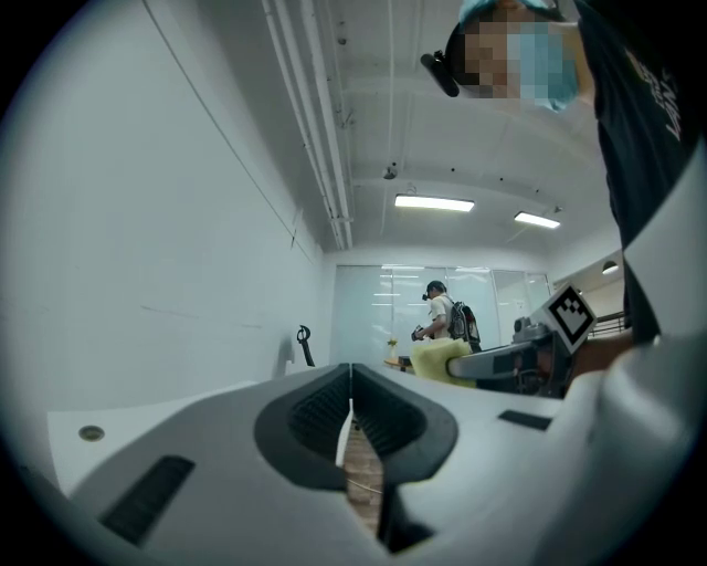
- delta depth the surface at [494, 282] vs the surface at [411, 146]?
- 0.87 m
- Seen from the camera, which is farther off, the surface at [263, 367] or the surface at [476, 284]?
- The surface at [476, 284]
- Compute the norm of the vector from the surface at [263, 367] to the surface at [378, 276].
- 2.44 m
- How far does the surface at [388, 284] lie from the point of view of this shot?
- 3.12 m
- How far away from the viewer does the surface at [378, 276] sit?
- 3.17 m
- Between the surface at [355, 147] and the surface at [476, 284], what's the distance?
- 3.43 m
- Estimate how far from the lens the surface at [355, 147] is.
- 2.22 m
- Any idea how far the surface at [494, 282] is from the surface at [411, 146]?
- 3.15 m
